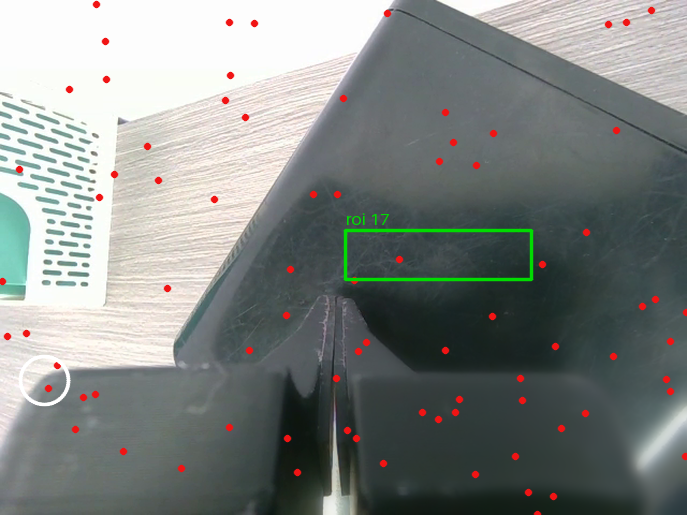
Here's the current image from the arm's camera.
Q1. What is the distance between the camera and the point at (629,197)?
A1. The distance from the camera to the point at (629,197) comes out to 113 millimeters.

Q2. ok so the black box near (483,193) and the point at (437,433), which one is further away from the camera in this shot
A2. Comparing the black box near (483,193) with the point at (437,433), the object at greater depth is the black box near (483,193).

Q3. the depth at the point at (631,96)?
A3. The image puts the point at (631,96) at a depth of 114 millimeters.

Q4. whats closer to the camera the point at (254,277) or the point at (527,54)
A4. Looking at the point at (254,277) and the point at (527,54), what sits nearer the lens is the point at (527,54).

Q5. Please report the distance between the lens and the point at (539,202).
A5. From the look of it, the point at (539,202) is 123 millimeters from the camera.

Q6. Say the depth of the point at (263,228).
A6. The point at (263,228) appears at a camera distance of 174 millimeters.

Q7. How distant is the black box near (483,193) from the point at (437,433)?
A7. The distance separating the point at (437,433) and the black box near (483,193) is roughly 111 millimeters.

